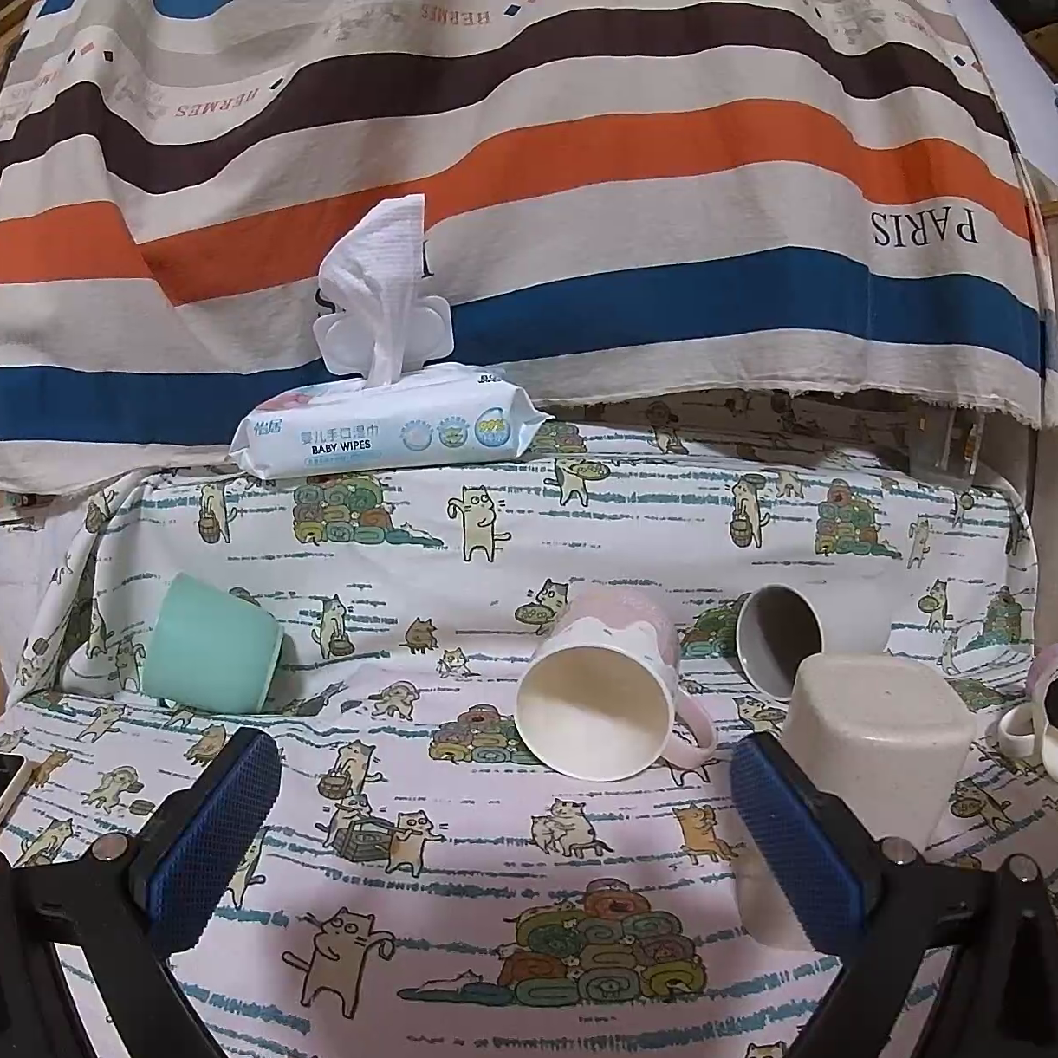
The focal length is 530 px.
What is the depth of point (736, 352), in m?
0.358
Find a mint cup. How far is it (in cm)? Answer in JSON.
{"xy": [211, 651], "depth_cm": 31.9}
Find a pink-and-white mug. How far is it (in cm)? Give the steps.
Pixel: (601, 697)
Opposite edges: (517, 726), (678, 663)
Size in the image = √((678 - 517)² + (726 - 663)²) = 173 px
True size ≈ 9.0 cm
Distance = focal length · true size / size in the image = 530 · 9.0 / 173 = 27.6 cm
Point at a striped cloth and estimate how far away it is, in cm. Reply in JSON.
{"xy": [669, 193], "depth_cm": 32.4}
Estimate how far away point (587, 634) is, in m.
0.257
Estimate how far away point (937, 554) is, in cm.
38.5
